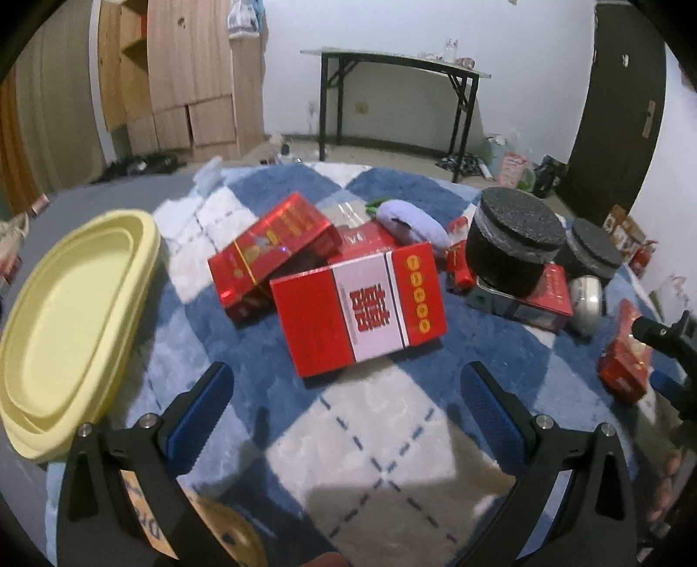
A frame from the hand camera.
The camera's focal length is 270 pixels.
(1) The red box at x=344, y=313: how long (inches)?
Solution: Looks like 3.5 in.
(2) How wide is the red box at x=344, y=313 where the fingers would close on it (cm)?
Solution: My estimate is 5.5 cm.
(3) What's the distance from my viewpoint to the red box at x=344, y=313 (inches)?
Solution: It's about 5.6 in away.
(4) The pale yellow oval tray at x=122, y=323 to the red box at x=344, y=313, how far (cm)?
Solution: About 15.0 cm, straight-line.
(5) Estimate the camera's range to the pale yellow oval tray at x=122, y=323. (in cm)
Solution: 13.4 cm from the camera.
